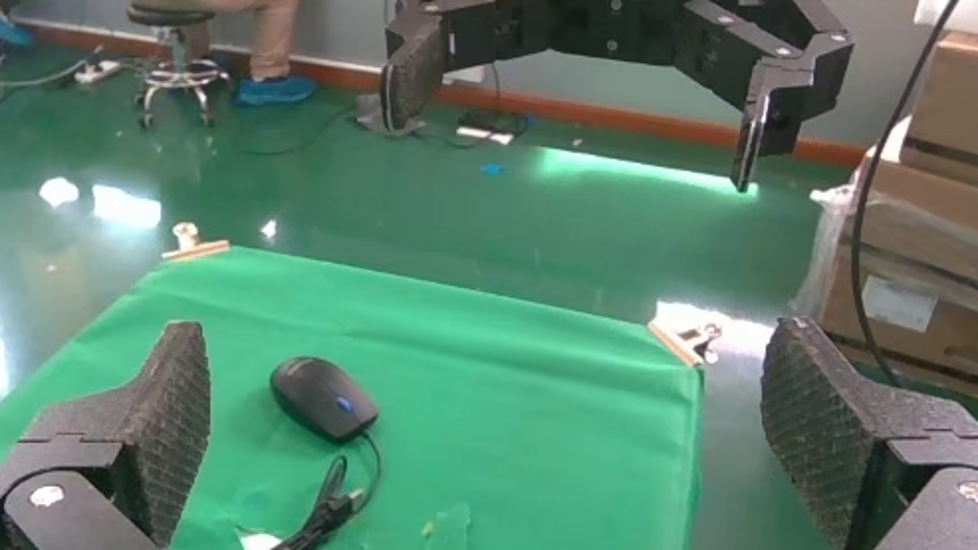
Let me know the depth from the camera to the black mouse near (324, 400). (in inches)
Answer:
29.8 inches
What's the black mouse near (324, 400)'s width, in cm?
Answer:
6.1 centimeters
